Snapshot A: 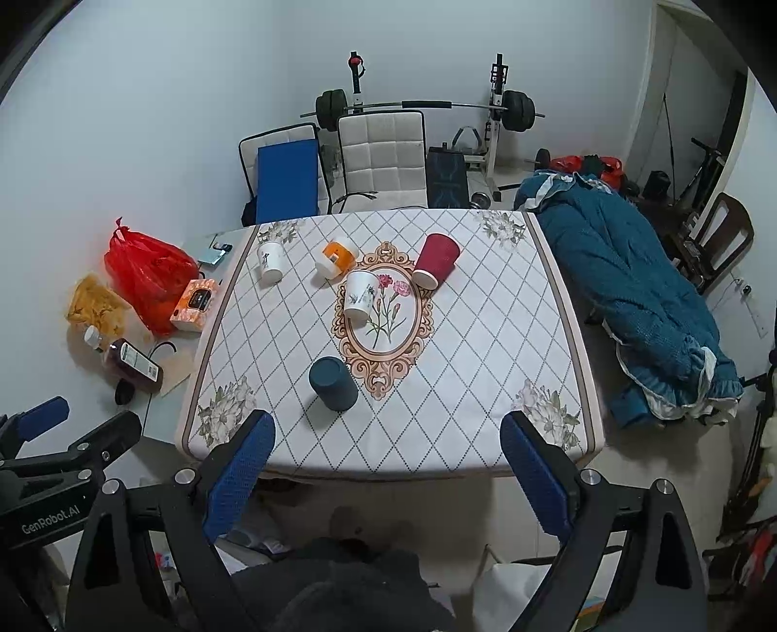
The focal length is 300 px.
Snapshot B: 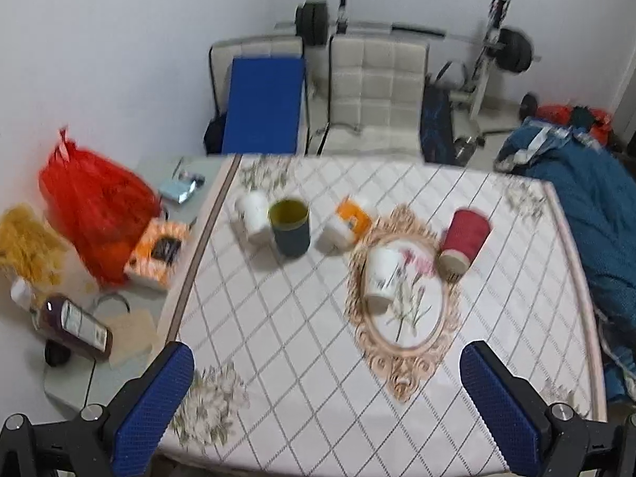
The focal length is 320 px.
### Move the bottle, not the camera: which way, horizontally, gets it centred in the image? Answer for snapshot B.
Right.

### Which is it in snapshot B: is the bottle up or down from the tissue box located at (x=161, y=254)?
Down.

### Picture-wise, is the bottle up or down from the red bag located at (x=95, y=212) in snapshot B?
Down.

